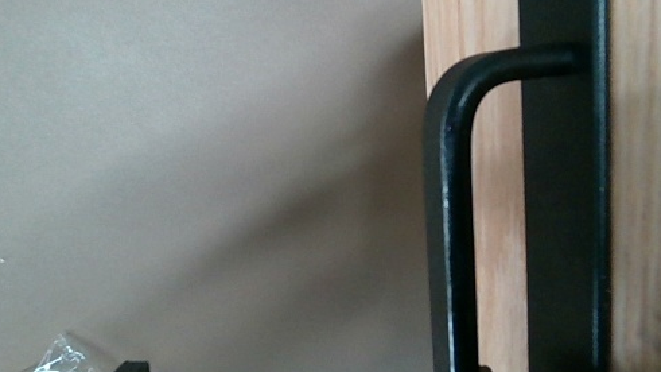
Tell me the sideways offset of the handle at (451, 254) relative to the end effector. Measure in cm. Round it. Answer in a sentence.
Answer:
The lateral shift required before the jaws line up with the handle at (451, 254) is 4 cm to the right.
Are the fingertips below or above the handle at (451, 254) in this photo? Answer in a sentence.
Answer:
The fingertips appear below the handle at (451, 254) in the photo.
